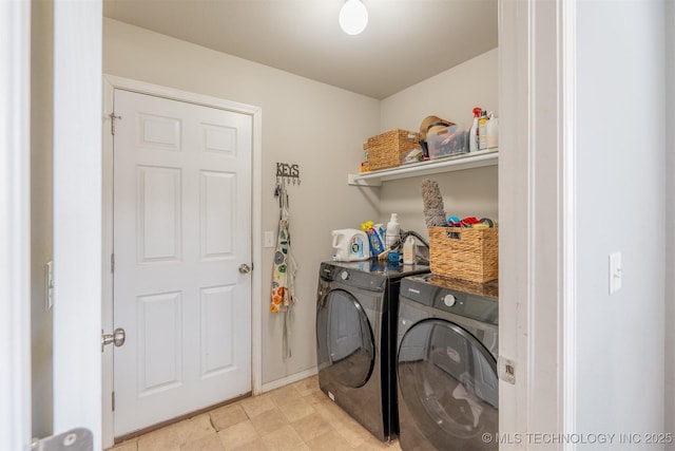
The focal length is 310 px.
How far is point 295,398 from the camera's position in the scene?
7.14 feet

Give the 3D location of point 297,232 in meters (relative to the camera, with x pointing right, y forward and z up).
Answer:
(-0.30, 2.39, -0.06)

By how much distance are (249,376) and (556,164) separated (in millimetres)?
2236

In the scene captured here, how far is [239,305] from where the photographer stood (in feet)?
7.10

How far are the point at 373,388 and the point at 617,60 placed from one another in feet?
5.65

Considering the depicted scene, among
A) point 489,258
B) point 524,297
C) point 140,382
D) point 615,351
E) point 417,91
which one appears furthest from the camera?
point 417,91

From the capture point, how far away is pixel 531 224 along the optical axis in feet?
2.19

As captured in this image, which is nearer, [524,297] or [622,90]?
[524,297]

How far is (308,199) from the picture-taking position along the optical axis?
2441 mm

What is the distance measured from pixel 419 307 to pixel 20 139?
4.85ft

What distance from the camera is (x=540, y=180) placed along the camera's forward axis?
2.14 ft

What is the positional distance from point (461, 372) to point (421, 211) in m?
1.37

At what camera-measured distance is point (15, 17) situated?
0.96 feet

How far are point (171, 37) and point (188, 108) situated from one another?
1.36 ft

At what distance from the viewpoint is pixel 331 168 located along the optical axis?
257 centimetres

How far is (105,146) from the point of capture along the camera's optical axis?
173 centimetres

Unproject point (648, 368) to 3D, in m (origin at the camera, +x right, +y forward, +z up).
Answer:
(1.06, 1.08, -0.49)

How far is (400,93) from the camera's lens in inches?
105

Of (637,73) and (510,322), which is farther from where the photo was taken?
(637,73)

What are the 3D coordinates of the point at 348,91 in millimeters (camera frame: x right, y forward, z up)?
(93, 2652, 1128)

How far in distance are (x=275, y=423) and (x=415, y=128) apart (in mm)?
2306

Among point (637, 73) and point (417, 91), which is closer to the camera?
point (637, 73)

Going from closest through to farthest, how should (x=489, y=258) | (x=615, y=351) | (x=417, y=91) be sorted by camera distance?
(x=615, y=351), (x=489, y=258), (x=417, y=91)
